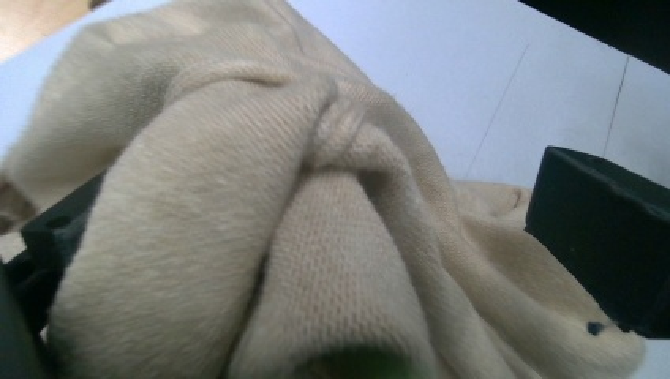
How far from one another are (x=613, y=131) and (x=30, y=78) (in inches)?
17.51

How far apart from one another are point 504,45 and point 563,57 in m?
0.060

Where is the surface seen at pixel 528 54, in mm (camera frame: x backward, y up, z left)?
(-318, 127, -180)

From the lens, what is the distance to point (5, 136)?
203 millimetres

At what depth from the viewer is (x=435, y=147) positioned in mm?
252

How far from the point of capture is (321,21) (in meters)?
0.288

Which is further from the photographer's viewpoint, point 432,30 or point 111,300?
point 432,30

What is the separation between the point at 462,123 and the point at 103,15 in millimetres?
283

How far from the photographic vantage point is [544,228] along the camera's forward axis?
0.096 m

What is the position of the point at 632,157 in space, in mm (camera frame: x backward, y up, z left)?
(-283, 27, -248)

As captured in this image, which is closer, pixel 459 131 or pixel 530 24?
pixel 459 131

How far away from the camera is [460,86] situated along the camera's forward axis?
0.285 meters

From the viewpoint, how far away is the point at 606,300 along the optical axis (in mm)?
79

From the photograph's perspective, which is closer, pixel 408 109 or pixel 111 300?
pixel 111 300

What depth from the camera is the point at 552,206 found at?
0.094 meters

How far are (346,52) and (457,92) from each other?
96 millimetres

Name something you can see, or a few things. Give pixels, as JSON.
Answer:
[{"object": "cloth", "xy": [261, 229]}]

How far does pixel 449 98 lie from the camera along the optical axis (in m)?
0.276
